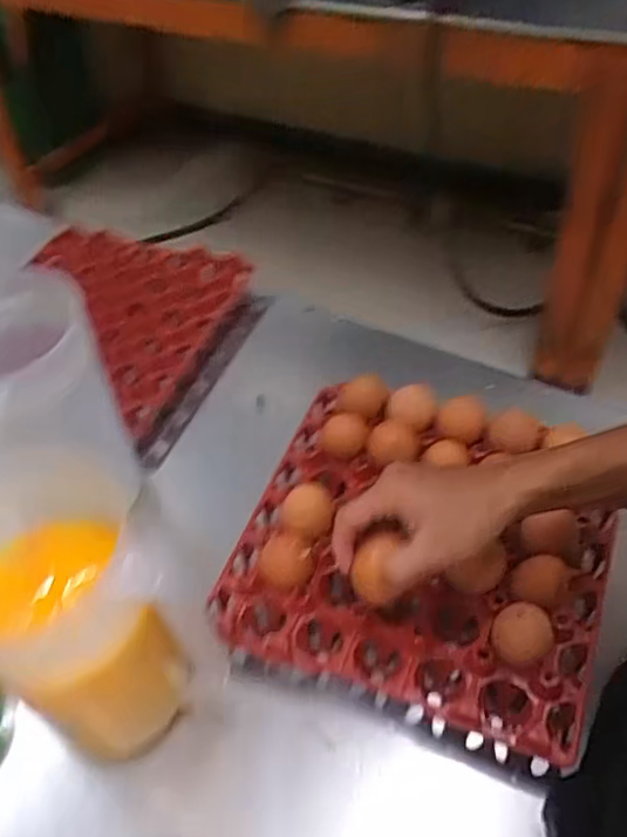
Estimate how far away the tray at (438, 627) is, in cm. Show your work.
Edges: (216, 582), (584, 736)
Real size ≈ 33.5 cm
Size in pixels = sqrt((584 - 216)^2 + (736 - 582)^2) = 399 px
Focal length ≈ 700 px
Depth = focal length * real size / size in pixels = 700 * 33.5 / 399 = 58.8 cm
